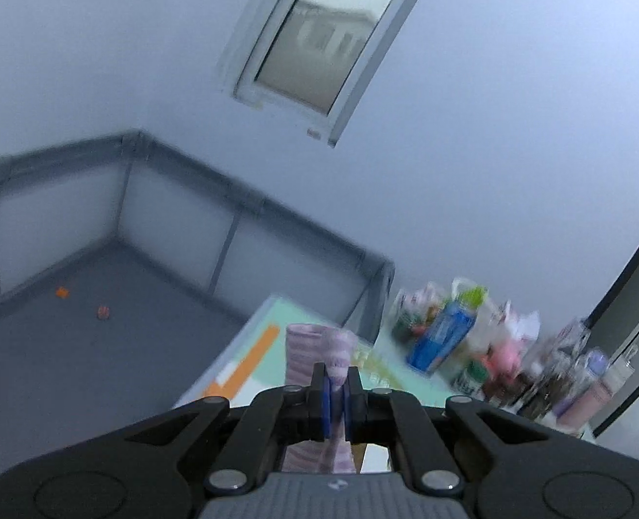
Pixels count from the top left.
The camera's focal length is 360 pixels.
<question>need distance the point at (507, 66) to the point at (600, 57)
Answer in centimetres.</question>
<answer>43 cm</answer>
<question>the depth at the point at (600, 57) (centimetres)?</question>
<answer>90 cm</answer>
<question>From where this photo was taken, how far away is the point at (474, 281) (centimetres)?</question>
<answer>135 cm</answer>
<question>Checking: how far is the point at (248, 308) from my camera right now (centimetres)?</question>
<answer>164 cm</answer>
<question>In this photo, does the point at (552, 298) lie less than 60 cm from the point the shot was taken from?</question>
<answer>no</answer>
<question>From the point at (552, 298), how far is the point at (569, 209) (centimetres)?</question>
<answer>39 cm</answer>
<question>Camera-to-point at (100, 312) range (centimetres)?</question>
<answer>130 cm</answer>
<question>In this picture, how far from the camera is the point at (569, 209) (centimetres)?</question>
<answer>115 cm</answer>
